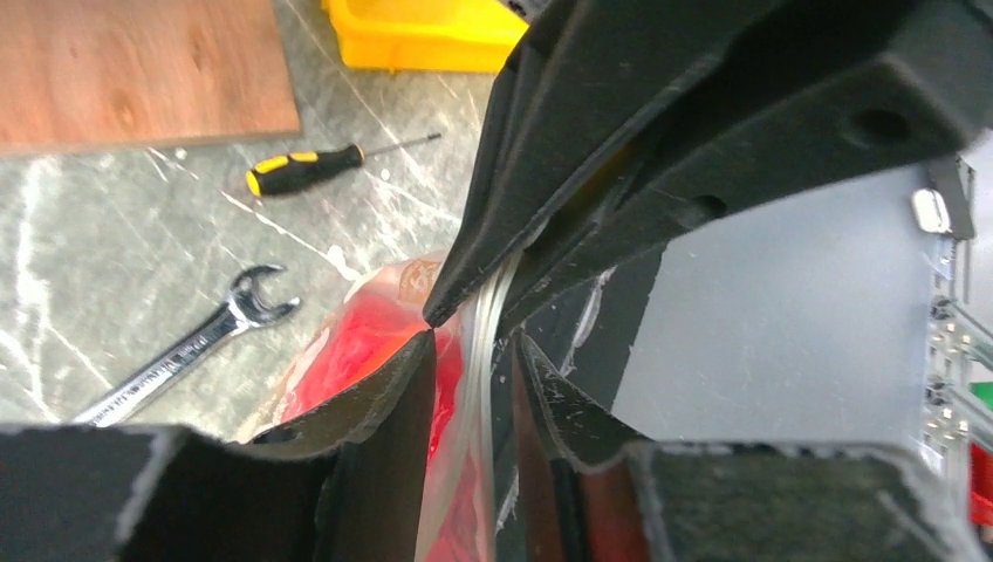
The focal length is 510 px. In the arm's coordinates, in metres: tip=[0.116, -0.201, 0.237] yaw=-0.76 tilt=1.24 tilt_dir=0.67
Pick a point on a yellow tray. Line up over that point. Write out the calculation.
Yellow tray: pixel (457, 35)
Where the gripper would land: (474, 343)
Gap right in the picture ~ 0.038 m, ignoring height (the point only appears left of the landing spot because of the viewpoint)
Gap up in the picture ~ 0.279 m
Picture right, in the arm's axes = (cos(yaw), sin(yaw)) = (cos(-0.76), sin(-0.76)) = (0.725, -0.689)
Picture up, in the arm's axes = (-sin(yaw), cos(yaw)) = (0.689, 0.725)
Move = gap right * picture right + gap up * picture up = 0.038 * (0.725, -0.689) + 0.279 * (0.689, 0.725) = (0.220, 0.176) m
Goal = tip + move = (0.116, -0.201) + (0.220, 0.176) = (0.336, -0.025) m
Distance to move = sqrt(0.220**2 + 0.176**2) = 0.282 m
Lined up already (within 0.02 m)? 0.282 >= 0.02, so no
